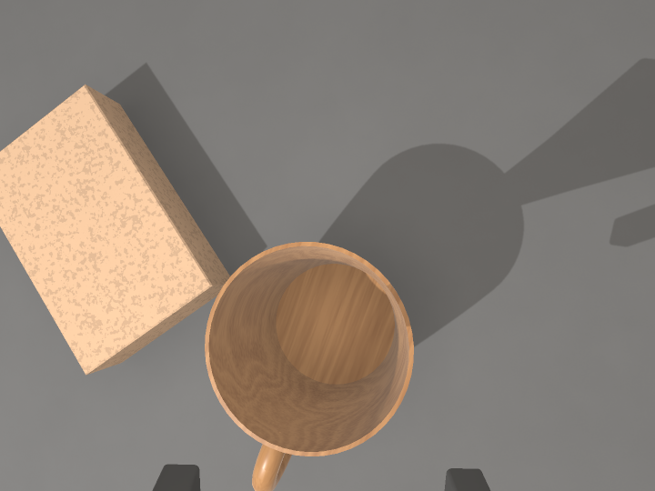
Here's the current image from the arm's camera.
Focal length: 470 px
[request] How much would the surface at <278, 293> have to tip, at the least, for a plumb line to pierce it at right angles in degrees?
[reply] 82°.
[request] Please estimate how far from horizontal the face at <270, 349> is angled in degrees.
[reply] 84°.
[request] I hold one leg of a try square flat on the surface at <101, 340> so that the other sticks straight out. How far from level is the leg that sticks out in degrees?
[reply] 90°.
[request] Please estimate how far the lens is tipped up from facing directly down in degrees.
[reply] 9°.
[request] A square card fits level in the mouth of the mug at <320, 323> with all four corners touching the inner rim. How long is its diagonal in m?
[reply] 0.08m.
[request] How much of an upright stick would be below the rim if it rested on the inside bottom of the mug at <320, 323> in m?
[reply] 0.08m.
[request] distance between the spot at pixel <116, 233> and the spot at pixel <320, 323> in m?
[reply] 0.12m.
